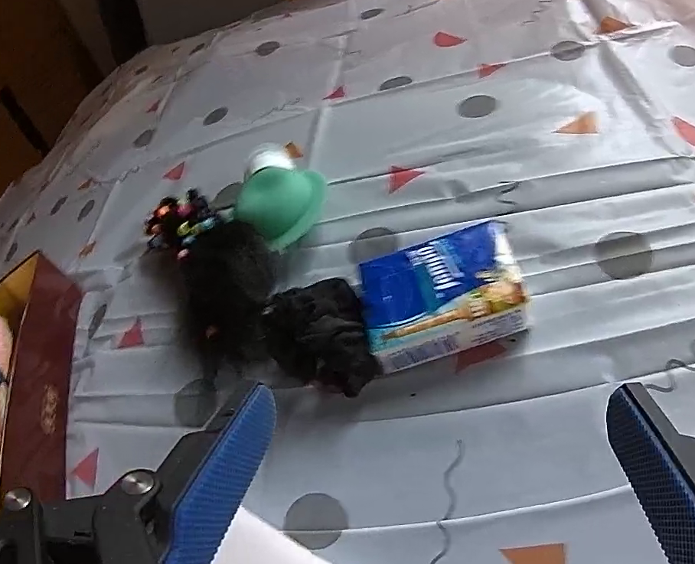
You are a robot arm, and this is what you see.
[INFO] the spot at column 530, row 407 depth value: 18.6 cm
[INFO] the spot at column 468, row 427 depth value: 19.2 cm
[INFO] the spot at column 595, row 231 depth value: 22.2 cm
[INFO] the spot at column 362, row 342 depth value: 21.2 cm
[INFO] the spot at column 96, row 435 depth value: 26.0 cm
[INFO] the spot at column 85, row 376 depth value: 29.7 cm
